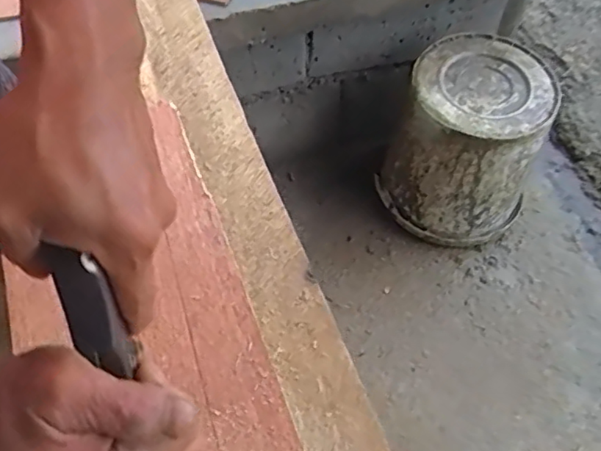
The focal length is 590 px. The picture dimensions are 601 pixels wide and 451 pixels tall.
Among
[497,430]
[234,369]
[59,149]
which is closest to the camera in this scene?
[59,149]

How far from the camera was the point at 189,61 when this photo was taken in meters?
0.697

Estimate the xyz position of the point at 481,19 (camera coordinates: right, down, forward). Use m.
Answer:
(0.332, -0.378, 1.083)

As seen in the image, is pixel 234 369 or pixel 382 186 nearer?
pixel 234 369

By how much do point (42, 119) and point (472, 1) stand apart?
975 millimetres

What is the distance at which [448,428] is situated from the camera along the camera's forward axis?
38.67 inches

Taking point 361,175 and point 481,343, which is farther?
point 361,175

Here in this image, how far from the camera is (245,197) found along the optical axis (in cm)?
59.7

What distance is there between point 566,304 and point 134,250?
102.1 cm

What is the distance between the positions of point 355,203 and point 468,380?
410 millimetres

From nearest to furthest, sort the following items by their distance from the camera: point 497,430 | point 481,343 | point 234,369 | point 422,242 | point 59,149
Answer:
point 59,149
point 234,369
point 497,430
point 481,343
point 422,242

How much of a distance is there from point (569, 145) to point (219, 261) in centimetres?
104.3

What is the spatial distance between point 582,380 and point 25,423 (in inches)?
39.98

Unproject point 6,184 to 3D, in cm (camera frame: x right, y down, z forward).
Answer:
(-11.9, -1.6, 23.8)

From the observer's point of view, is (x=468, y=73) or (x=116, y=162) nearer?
(x=116, y=162)

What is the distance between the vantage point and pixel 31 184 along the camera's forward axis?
238 millimetres

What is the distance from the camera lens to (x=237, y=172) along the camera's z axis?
0.609 meters

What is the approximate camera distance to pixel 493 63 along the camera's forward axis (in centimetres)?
102.7

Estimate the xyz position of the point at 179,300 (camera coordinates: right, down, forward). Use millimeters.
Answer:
(-105, 65, 512)

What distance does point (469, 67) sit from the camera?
103.4cm

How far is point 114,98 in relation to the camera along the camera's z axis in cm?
25.4

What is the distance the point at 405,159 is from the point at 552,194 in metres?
0.431

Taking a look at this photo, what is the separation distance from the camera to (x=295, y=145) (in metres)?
1.215
